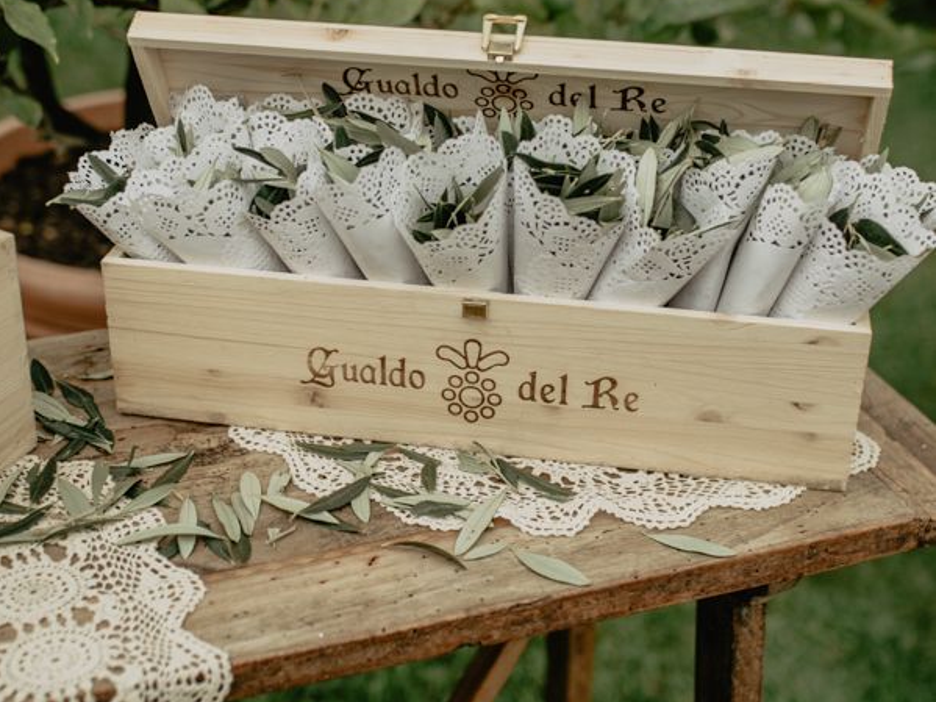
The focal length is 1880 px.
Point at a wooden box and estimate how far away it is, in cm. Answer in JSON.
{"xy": [497, 338], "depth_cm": 122.8}
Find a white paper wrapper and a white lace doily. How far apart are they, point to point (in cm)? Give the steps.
White paper wrapper: at (549, 221), depth ≈ 117.5 cm
White lace doily: at (530, 505), depth ≈ 122.1 cm
Gap in the image plane ≈ 18.3 cm
Depth gap = 122.1 − 117.5 = 4.6 cm
Straight-line distance = √(gap in the image plane² + depth gap²) = √(18.3² + 4.6²) = 18.9 cm
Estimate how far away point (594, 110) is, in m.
1.27
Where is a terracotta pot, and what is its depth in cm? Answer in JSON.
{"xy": [49, 279], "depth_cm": 159.1}
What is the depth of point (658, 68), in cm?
122.1
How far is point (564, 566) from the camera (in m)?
1.17
